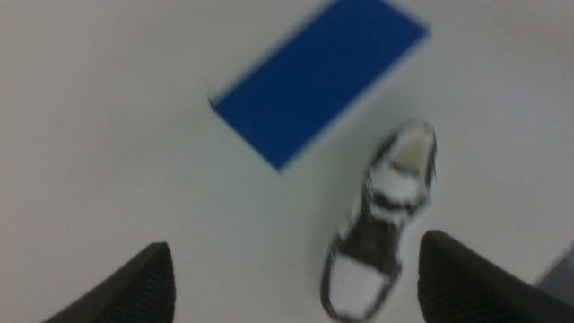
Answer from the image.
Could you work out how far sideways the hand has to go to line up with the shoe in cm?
Right 6.3 centimeters.
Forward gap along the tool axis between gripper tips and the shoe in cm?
Around 14.7 centimeters.
